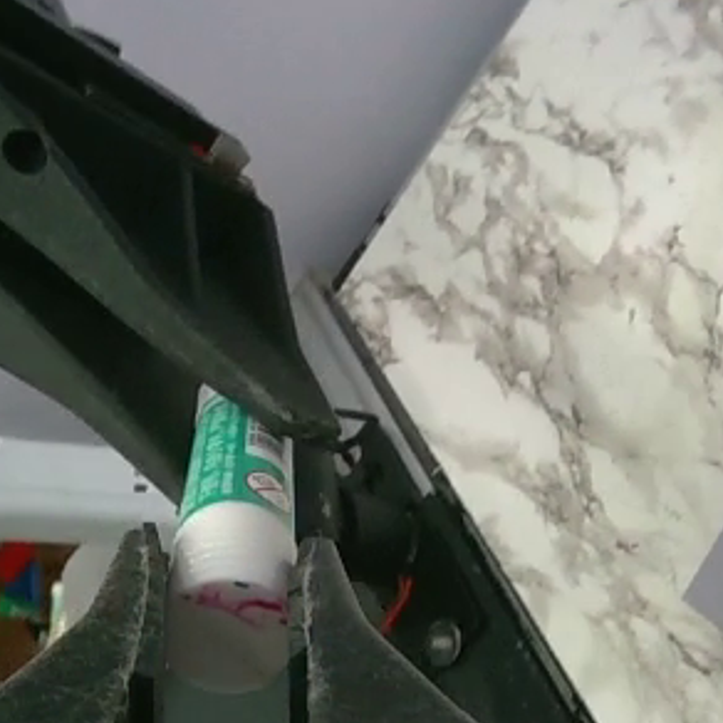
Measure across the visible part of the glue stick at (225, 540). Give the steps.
Actual size ≈ 1.7 cm
Endpoints: (178, 537), (296, 546)
Apparent size = √((296 - 178)² + (546 - 537)²) = 118 px
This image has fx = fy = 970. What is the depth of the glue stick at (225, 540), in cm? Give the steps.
Depth = focal length × actual size / apparent size = 970 × 1.7 / 118 = 14.0 cm
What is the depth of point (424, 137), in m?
0.818
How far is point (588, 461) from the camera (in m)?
0.579
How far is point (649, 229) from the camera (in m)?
0.580
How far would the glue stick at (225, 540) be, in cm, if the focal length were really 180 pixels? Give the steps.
Depth = focal length × actual size / apparent size = 180 × 1.7 / 118 = 2.6 cm
